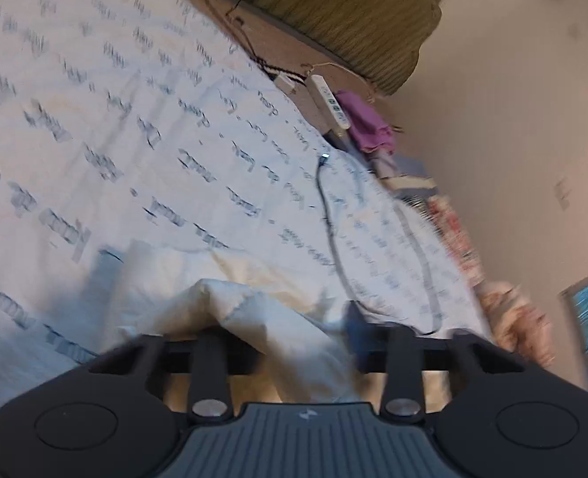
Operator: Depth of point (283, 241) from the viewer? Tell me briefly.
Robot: 353 millimeters, roughly.
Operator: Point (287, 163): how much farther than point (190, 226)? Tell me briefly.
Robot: 167 millimeters farther.
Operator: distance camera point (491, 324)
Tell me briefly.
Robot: Looks like 866 millimeters.
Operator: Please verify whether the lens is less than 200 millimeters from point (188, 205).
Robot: nope
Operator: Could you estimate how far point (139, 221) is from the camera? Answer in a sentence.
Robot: It's roughly 228 millimeters from the lens.
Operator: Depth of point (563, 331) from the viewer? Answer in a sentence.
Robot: It's about 1604 millimeters away.
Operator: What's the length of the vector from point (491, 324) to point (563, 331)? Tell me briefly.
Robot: approx 1454 millimeters
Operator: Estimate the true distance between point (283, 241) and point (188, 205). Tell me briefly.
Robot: About 117 millimeters, straight-line.
